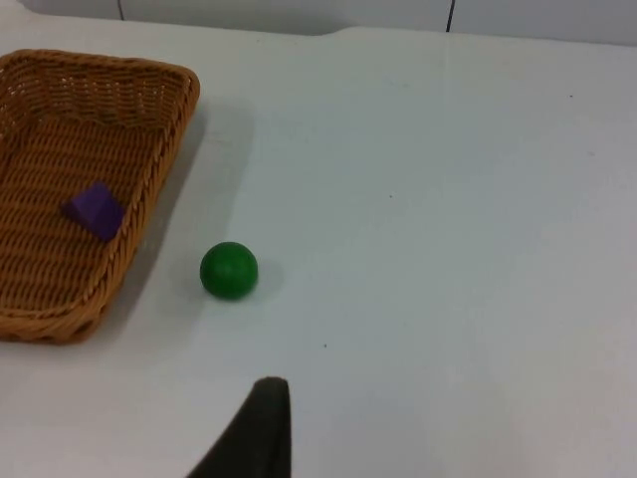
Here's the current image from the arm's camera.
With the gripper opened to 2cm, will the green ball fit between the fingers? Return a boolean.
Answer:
False
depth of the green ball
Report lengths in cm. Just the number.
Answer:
44.2
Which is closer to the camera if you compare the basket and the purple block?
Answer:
purple block
